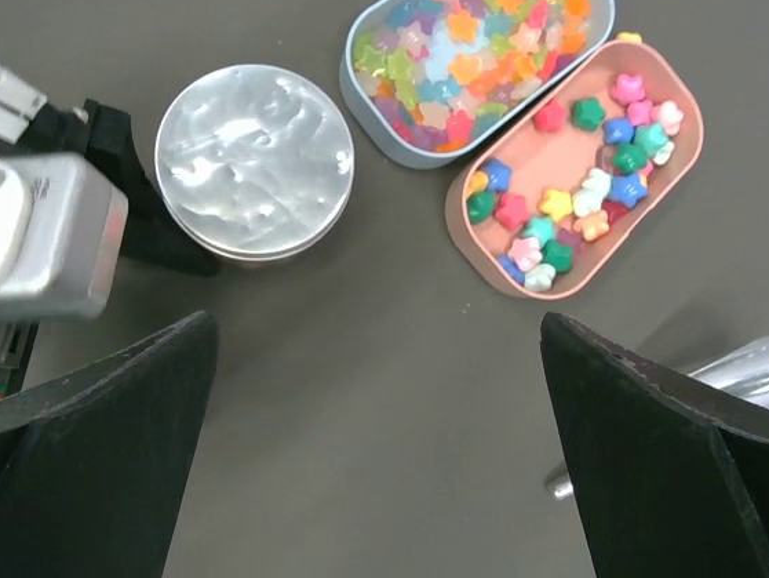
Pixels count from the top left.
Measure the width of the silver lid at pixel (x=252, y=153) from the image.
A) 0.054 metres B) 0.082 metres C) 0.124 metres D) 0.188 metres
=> B
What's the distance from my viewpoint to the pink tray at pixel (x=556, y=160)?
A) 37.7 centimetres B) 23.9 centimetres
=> A
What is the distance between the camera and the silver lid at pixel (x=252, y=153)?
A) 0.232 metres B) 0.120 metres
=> A
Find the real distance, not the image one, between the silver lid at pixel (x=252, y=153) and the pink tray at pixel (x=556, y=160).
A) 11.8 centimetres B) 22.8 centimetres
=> B
